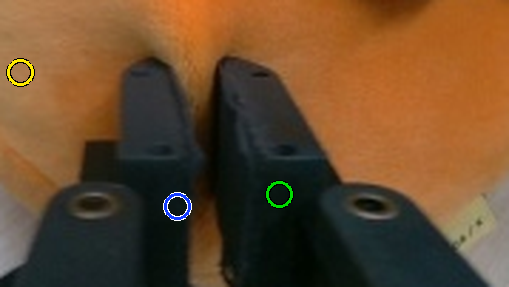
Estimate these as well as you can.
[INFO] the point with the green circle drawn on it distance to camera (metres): 0.077
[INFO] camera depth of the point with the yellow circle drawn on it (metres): 0.094
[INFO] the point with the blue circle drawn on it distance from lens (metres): 0.076
